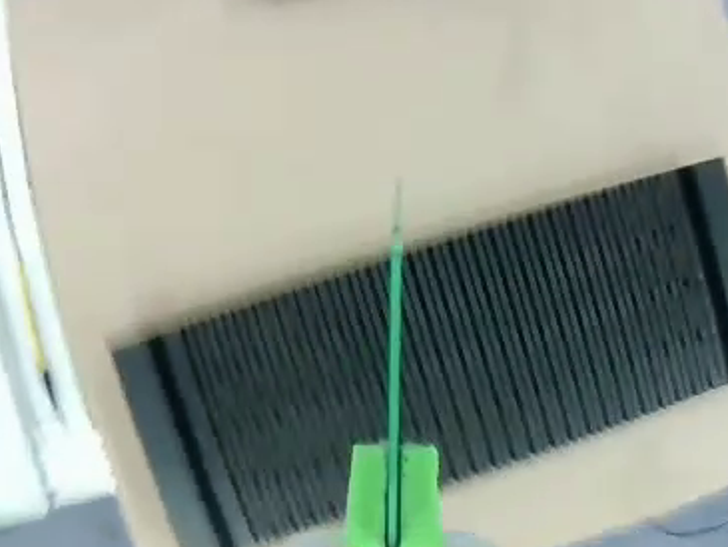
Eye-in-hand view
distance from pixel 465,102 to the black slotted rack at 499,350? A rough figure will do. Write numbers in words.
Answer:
nineteen centimetres
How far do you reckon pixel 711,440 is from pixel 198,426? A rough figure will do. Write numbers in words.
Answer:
forty-two centimetres
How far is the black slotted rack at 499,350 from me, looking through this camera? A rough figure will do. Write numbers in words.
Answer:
fifty-two centimetres
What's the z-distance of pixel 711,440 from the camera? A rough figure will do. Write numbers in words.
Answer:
fifty-five centimetres
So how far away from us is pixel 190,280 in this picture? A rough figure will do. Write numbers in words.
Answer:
fifty-three centimetres
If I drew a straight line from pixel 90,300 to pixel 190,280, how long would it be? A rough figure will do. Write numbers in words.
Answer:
eight centimetres
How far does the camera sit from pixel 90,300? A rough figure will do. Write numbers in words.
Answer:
fifty-three centimetres
